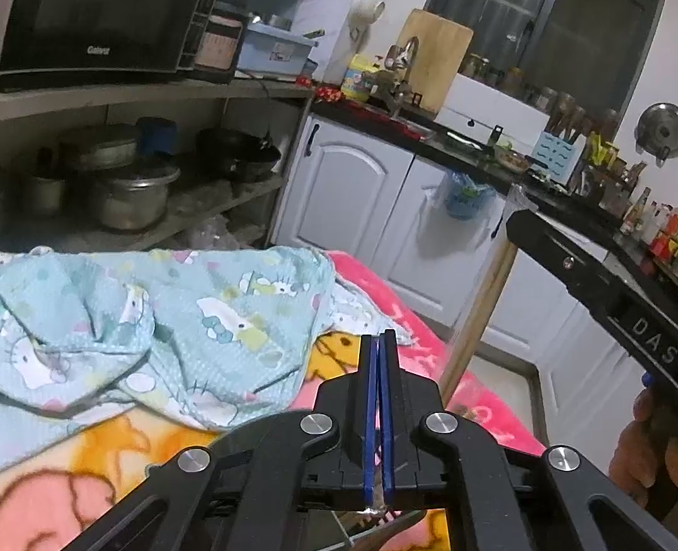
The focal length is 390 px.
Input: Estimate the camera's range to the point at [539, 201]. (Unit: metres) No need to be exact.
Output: Somewhere near 1.22 m.
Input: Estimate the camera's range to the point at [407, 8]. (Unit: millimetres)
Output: 1543 mm or so.
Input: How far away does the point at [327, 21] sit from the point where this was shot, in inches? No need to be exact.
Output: It's about 56 in away.
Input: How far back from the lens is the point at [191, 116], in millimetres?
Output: About 1286 mm.
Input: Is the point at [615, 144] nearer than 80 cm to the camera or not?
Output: no
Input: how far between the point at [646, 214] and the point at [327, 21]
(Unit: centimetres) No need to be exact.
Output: Around 173 cm.
